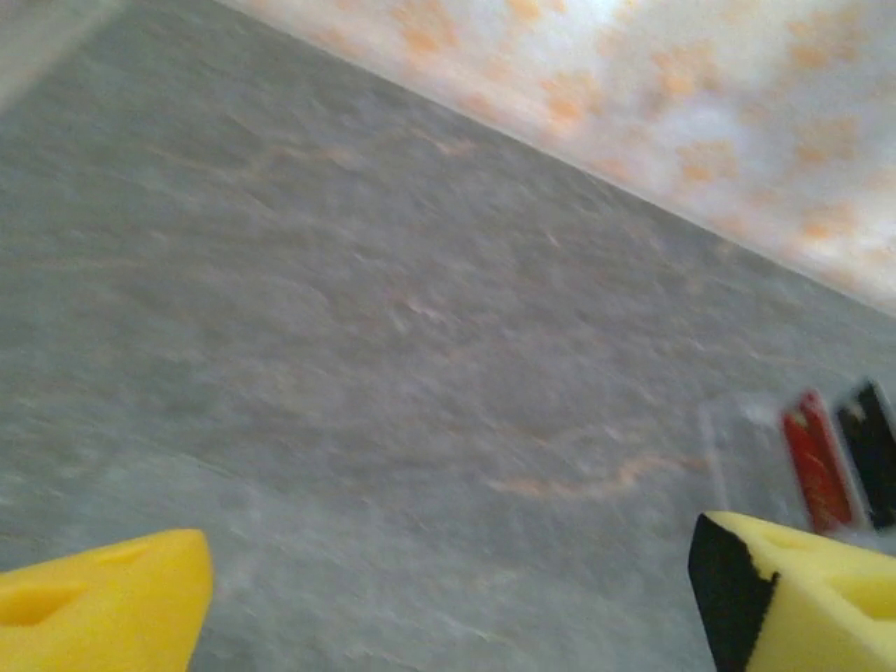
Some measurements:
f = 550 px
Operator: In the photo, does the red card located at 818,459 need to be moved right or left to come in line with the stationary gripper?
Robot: left
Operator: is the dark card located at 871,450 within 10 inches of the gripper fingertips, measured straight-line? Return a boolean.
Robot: false
